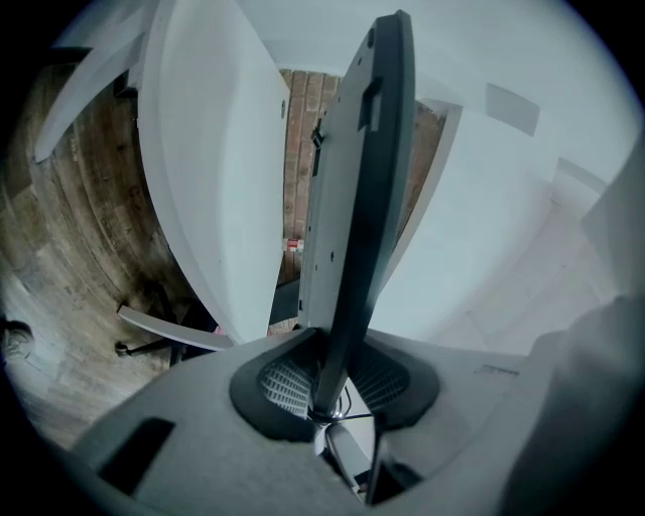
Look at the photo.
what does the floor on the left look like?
brownish-grey wood planks
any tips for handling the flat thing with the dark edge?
keep a firm, even grip on it and move slowly so it doesn't tilt or bump the white panels nearby.
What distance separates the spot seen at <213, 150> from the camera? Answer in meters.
From the look of it, the spot seen at <213, 150> is 0.161 metres from the camera.
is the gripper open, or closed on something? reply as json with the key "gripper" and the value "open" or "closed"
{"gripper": "closed"}
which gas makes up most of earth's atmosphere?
nitrogen
